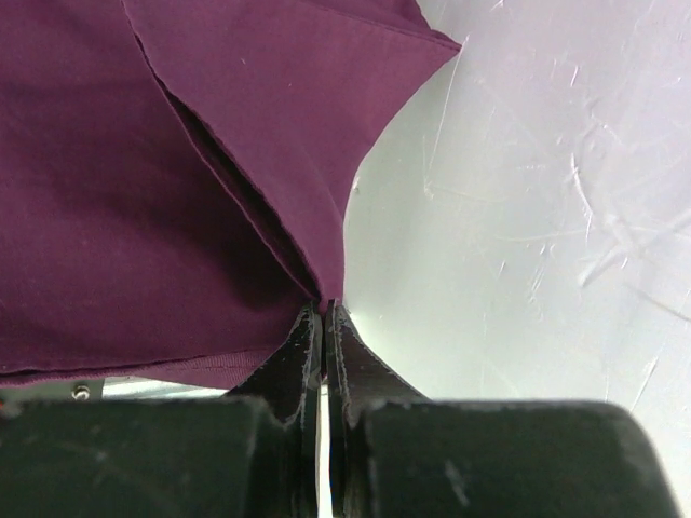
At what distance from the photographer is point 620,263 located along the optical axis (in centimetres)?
27.0

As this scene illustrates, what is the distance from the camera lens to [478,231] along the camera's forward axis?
0.34m

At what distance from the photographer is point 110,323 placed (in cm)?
19.5

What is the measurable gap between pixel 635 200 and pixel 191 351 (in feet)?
0.82

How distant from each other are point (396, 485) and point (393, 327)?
0.37m

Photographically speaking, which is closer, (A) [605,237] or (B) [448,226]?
(A) [605,237]

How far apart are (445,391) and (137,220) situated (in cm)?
25.8

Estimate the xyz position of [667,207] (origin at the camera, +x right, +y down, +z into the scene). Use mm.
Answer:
(172, -27, 253)

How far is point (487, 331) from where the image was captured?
0.33 m

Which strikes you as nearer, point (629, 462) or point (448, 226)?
point (629, 462)

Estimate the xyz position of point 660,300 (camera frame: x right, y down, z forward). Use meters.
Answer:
(0.169, 0.022, 0.255)

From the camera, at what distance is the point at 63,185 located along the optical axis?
199 millimetres

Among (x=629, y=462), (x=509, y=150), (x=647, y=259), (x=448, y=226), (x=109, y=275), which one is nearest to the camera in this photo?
(x=629, y=462)

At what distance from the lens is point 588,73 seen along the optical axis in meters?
0.29

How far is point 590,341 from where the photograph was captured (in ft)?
0.92

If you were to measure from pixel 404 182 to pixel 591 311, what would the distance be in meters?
0.18

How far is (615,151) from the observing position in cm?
27.3

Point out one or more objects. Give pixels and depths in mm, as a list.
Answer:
- cloth (37, 162): 198 mm
